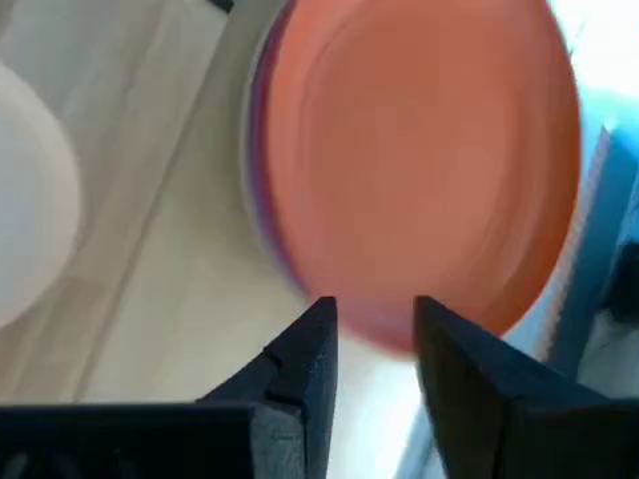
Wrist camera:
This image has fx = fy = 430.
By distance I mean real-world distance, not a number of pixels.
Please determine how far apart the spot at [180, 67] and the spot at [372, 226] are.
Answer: 20.8 centimetres.
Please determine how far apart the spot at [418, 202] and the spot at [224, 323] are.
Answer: 11.5 centimetres.
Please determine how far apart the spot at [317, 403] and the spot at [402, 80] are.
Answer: 18.5 centimetres.
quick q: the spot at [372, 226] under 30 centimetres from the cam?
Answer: Yes.
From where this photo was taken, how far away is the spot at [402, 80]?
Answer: 21.5 centimetres.
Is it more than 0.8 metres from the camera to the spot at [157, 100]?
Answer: No.
